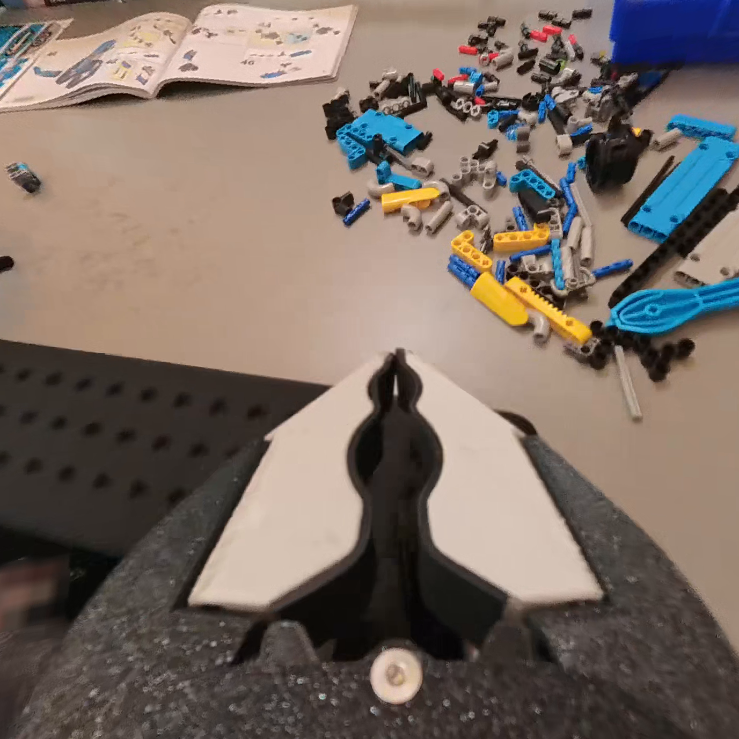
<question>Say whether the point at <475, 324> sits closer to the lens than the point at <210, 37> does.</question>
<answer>yep</answer>
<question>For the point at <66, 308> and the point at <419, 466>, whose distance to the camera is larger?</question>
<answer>the point at <66, 308></answer>
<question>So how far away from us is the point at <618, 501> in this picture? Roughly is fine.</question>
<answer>0.18 meters</answer>
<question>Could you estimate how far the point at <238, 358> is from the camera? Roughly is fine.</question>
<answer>0.26 meters</answer>
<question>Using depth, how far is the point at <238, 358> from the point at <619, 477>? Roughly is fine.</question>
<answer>0.21 meters</answer>
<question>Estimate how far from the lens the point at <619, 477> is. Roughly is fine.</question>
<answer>0.18 meters</answer>
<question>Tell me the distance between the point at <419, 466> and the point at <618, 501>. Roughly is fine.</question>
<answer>0.09 meters</answer>
